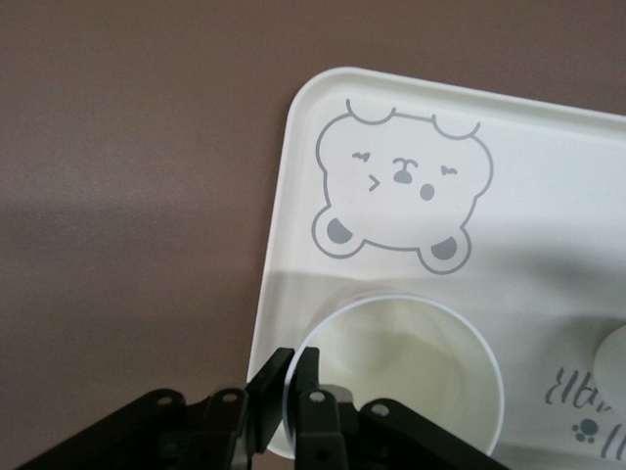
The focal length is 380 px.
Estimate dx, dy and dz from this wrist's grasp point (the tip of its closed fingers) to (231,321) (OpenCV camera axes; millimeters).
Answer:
(-40, -14, 60)

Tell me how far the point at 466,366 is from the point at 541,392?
0.079m

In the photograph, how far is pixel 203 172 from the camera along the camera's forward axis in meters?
0.219

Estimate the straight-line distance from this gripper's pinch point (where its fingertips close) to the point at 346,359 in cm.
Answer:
6.6

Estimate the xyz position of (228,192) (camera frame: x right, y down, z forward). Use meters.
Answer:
(-0.051, -0.027, 0.220)

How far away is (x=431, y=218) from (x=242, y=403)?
153 mm

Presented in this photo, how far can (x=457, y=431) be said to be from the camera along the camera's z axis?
16.9 centimetres

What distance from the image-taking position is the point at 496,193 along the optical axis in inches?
8.70

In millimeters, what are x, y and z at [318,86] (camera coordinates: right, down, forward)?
(1, -83, 205)

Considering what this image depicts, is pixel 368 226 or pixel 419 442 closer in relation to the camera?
pixel 419 442

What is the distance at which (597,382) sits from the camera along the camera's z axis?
22.5 cm

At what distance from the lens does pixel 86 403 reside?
22.4 cm

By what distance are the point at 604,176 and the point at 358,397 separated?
194 millimetres

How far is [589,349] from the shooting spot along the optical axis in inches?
8.98

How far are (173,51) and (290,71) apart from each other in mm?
68

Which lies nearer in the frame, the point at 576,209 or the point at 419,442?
the point at 419,442

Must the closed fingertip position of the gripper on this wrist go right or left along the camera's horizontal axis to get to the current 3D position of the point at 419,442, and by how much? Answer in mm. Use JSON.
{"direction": "right", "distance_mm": 36}

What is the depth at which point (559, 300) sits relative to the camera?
226 mm

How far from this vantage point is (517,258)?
22.4 centimetres

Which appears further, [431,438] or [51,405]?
[51,405]

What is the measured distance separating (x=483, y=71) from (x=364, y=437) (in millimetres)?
208

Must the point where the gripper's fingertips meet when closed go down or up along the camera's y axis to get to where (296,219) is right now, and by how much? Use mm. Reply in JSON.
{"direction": "up", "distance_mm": 73}

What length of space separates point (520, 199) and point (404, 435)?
0.174m

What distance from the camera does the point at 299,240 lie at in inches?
8.63

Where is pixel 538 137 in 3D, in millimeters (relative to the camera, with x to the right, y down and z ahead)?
(130, -59, 219)
